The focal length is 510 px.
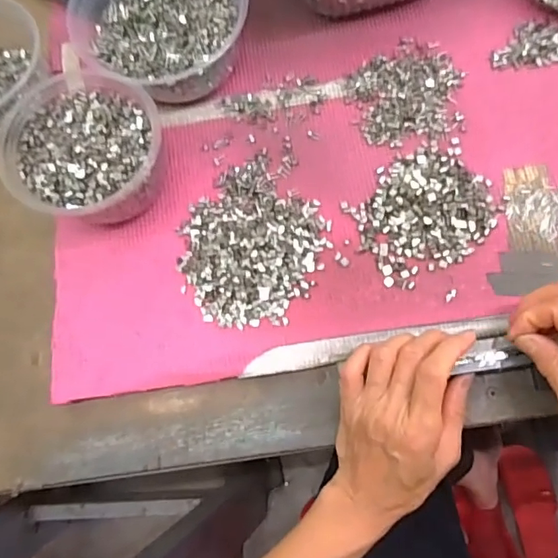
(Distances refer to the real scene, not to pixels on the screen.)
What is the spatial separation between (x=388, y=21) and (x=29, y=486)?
474 millimetres

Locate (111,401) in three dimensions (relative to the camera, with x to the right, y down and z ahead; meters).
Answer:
(-0.122, 0.094, 0.405)

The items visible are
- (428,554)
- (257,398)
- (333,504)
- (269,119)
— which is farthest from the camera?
(428,554)

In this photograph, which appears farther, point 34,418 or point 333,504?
point 34,418

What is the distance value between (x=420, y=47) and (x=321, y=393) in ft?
1.012

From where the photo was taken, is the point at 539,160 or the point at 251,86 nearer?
the point at 539,160

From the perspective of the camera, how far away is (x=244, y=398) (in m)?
0.388

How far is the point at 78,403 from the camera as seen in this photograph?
407 millimetres

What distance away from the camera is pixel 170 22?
0.458m

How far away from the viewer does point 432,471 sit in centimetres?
31.9

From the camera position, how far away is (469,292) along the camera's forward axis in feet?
1.213

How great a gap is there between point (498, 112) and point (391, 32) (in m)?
0.119

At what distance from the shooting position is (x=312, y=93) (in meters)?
0.445

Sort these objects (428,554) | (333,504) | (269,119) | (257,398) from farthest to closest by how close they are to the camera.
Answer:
(428,554), (269,119), (257,398), (333,504)

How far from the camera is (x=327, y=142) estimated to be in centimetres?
42.9

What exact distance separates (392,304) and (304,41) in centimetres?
25.0

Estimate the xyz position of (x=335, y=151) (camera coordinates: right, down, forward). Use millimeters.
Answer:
(50, -105, 425)

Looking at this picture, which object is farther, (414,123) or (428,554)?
(428,554)

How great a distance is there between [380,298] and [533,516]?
784 mm

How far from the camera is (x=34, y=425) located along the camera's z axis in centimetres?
41.1

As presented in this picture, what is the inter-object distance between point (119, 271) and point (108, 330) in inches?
1.87

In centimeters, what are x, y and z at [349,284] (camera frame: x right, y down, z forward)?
(5.7, 0.5, 39.0)

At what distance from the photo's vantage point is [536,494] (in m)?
0.883
